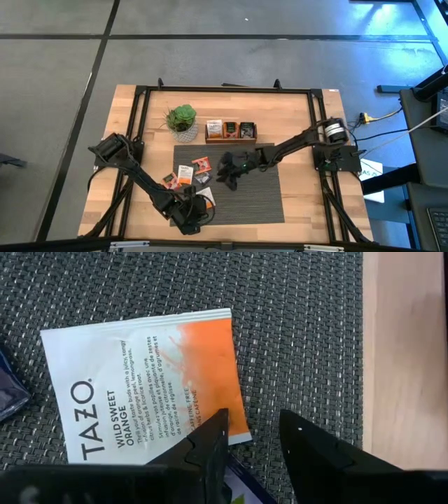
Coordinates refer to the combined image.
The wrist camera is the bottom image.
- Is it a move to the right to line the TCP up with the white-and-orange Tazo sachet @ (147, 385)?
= No
